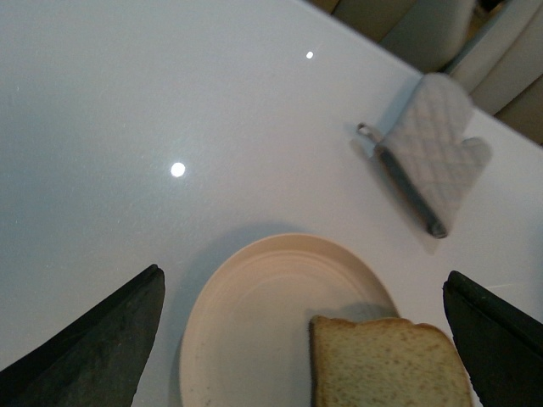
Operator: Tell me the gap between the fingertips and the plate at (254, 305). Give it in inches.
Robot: It's 8.4 inches.
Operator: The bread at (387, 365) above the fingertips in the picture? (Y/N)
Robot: N.
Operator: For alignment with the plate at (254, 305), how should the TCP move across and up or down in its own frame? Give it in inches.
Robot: Move the gripper 0.9 inches to the left and 6.2 inches down.
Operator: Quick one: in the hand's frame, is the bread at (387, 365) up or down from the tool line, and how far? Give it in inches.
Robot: The up/down move of the end effector in its own frame that lines it up with the bread at (387, 365) is 7.4 inches down.
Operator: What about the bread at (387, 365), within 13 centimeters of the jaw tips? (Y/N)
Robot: N
